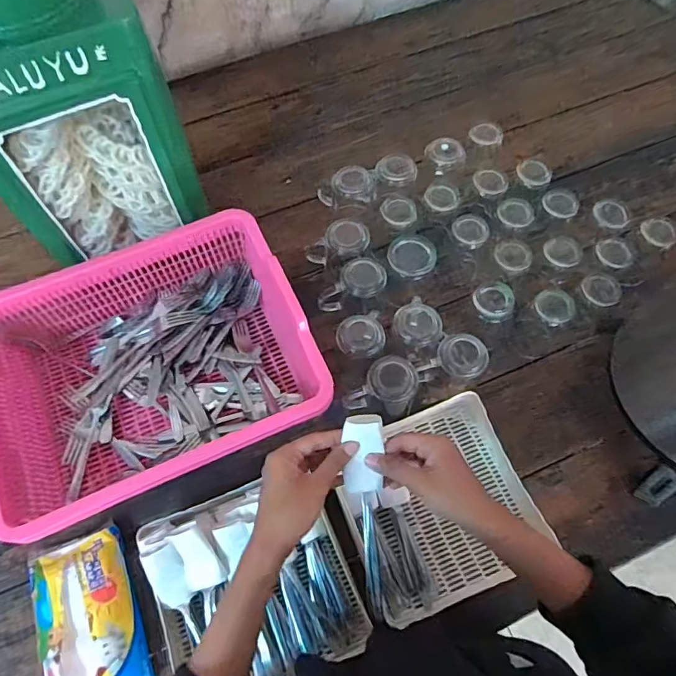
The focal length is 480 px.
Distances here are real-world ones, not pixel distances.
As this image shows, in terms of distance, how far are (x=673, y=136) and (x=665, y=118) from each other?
1.94 inches

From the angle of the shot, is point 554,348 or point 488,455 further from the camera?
point 554,348

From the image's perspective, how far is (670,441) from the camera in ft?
1.729

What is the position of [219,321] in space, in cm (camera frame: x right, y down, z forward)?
(-16.5, -2.1, 67.5)

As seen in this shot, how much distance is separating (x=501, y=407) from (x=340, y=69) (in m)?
0.725

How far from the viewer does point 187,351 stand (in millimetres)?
657

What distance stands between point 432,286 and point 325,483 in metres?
0.433

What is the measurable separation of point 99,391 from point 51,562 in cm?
20.9

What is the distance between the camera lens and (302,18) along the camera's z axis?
3.358ft

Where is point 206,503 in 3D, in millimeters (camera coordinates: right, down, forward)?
(-163, 207, 590)

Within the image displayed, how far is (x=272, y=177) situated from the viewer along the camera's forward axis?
85.8 cm

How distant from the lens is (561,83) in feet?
2.976

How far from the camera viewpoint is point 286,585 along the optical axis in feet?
1.754

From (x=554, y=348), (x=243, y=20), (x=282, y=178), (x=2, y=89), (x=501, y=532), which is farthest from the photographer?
(x=243, y=20)

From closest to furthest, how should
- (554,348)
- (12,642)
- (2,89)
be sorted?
(2,89)
(12,642)
(554,348)

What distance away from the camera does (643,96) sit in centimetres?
88.2

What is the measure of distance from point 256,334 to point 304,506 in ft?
1.108

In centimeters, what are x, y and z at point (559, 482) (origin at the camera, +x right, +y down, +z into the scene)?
(28.7, 19.0, 62.1)

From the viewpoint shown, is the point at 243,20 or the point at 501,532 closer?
the point at 501,532

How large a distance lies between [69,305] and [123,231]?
0.439 feet

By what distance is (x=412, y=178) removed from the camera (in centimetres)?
74.1

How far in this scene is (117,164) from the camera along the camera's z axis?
606 mm

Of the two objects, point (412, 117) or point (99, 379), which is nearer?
point (99, 379)
